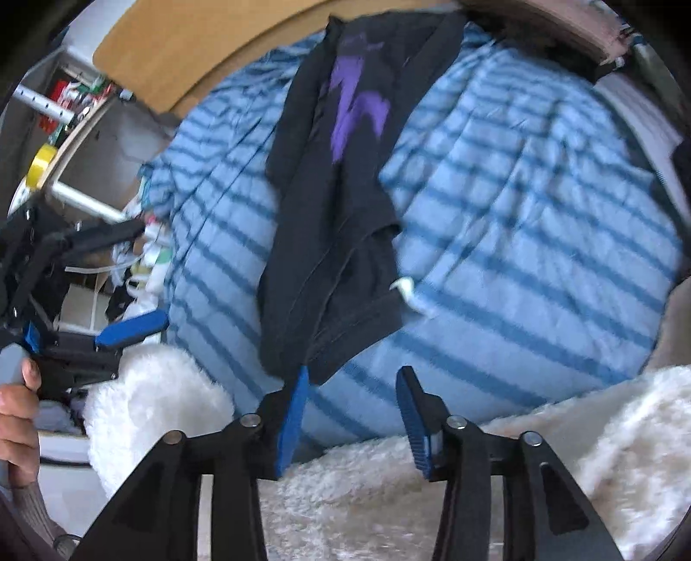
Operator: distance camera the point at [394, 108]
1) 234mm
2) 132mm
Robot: 1)
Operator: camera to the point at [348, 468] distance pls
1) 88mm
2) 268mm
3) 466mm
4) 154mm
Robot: 4)
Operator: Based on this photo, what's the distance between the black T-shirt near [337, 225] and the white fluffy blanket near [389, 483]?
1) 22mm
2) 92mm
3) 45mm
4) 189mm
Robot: 4)
